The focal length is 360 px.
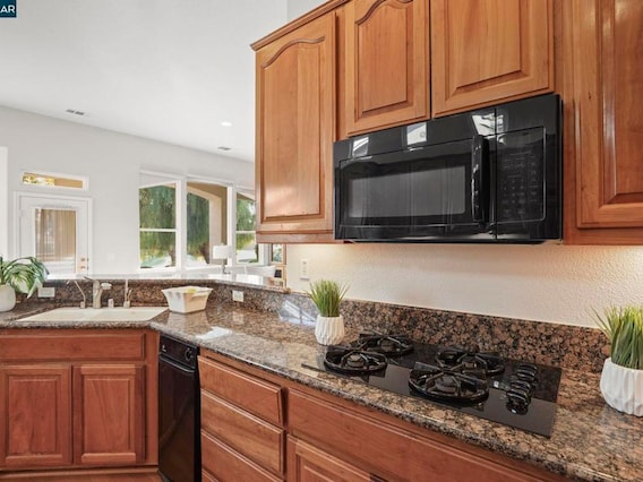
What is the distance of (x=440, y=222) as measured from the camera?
3.92 feet

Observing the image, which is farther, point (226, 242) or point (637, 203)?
point (226, 242)

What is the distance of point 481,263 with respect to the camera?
1502mm

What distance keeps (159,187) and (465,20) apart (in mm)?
5653

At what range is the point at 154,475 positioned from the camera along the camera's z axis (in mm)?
2024

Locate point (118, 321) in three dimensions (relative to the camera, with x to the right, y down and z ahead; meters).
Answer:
(-1.13, 0.45, 1.97)

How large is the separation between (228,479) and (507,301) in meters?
1.36

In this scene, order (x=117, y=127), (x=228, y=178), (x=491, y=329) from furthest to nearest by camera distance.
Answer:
1. (x=228, y=178)
2. (x=117, y=127)
3. (x=491, y=329)

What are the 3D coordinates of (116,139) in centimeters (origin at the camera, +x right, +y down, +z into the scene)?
(-302, -149, 522)

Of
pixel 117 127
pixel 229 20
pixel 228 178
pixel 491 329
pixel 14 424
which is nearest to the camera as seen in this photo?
pixel 491 329

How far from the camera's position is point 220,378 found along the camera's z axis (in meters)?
1.55

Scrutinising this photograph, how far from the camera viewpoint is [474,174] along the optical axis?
111 cm

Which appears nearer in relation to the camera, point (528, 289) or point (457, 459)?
point (457, 459)

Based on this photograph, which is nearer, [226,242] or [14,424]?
[14,424]

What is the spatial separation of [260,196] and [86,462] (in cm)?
177

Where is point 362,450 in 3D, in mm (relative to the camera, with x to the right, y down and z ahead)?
(122, 627, 1091)

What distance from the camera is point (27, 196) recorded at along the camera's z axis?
4360mm

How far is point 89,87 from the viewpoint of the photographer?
3.66 m

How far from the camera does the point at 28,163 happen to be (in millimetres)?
4368

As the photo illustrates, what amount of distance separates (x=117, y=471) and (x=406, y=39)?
260cm

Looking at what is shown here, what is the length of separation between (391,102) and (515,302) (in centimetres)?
90

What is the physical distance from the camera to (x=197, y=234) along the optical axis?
21.1ft

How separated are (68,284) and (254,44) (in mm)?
2130
